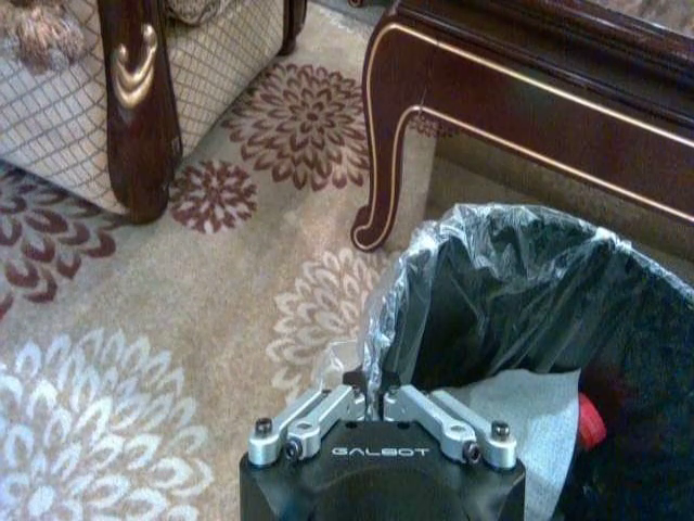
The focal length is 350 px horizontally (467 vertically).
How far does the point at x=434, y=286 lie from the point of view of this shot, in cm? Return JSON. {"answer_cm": 21.4}
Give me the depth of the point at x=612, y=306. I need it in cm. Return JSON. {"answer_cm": 23.0}
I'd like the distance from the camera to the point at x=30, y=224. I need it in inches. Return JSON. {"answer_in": 29.2}
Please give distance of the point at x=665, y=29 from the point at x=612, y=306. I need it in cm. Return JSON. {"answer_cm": 45.7}
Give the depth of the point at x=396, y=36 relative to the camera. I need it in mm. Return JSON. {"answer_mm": 611}
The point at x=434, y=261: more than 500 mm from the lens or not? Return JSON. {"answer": false}
